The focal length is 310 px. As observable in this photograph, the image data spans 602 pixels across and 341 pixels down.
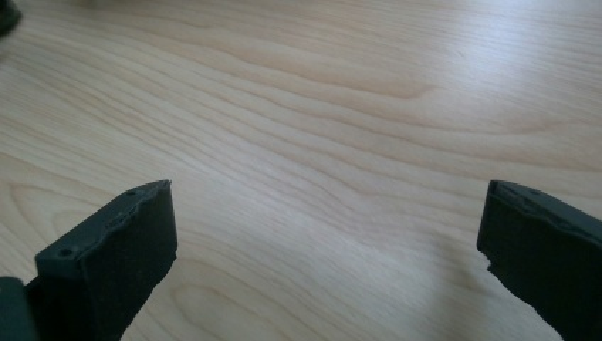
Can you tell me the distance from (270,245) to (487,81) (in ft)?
0.405

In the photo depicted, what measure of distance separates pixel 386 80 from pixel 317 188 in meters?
0.067

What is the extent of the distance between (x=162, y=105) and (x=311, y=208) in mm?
95

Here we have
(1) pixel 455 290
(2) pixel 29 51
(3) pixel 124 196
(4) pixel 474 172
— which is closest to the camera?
(3) pixel 124 196

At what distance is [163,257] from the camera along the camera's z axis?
0.078 meters

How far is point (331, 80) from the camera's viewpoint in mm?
153

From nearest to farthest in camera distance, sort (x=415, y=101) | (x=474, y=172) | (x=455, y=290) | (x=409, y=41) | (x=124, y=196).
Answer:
1. (x=124, y=196)
2. (x=455, y=290)
3. (x=474, y=172)
4. (x=415, y=101)
5. (x=409, y=41)

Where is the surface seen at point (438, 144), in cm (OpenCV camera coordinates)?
(5.7, -1.1, 12.8)

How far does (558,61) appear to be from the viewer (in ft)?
0.474

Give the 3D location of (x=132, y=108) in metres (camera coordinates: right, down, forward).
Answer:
(-0.086, -0.031, 0.157)

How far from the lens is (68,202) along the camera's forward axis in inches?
5.16

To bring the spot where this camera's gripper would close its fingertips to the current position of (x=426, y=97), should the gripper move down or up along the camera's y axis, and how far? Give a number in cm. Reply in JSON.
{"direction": "up", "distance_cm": 4.0}

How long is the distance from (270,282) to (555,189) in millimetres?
110

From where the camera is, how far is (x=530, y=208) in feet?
0.226

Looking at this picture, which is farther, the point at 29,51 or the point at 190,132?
the point at 29,51

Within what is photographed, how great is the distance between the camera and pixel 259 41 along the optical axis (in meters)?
0.174

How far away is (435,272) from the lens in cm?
10.3

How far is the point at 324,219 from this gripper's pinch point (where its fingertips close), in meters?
0.013

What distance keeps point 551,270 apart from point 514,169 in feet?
0.220

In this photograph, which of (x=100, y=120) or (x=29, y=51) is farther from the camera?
(x=29, y=51)

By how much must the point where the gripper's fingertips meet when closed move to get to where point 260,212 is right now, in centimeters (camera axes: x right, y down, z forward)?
(-2.4, 1.0, 0.8)

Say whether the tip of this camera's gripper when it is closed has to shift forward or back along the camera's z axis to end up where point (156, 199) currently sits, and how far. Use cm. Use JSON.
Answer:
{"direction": "back", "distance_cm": 3.7}

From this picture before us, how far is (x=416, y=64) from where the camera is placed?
0.502ft

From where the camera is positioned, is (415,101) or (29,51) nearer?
(415,101)

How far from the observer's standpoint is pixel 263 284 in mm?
106

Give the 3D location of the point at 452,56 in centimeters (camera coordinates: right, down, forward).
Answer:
(7.6, -5.7, 15.3)

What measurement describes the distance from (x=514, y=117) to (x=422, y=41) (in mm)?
60
